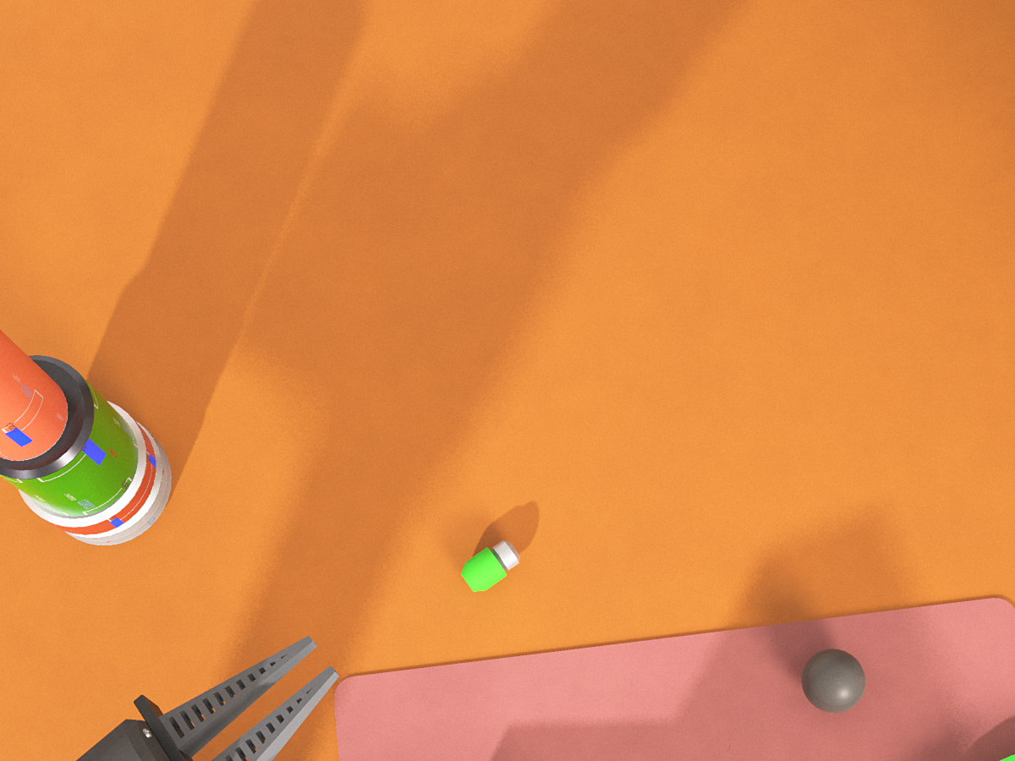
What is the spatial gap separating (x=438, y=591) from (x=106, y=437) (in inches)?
9.69

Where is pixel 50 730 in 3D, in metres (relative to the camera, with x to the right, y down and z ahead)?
(-0.296, 0.227, 1.108)

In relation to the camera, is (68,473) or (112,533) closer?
(68,473)

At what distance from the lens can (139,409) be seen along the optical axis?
1.167 meters

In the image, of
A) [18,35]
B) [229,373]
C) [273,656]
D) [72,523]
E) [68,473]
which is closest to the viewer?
[273,656]

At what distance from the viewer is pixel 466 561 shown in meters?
1.112

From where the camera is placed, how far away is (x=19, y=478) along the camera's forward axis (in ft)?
3.193

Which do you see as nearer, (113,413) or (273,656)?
(273,656)

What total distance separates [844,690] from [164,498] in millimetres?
457

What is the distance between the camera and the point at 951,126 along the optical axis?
3.938 feet

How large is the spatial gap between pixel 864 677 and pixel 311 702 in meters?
0.403

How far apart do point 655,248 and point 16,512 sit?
1.543ft

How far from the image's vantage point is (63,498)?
3.360ft

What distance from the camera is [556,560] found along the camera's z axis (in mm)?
1125

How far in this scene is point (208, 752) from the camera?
1099 mm

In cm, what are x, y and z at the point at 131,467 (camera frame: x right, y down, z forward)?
(-23.5, 5.4, 106.7)

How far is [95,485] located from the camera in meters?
1.029
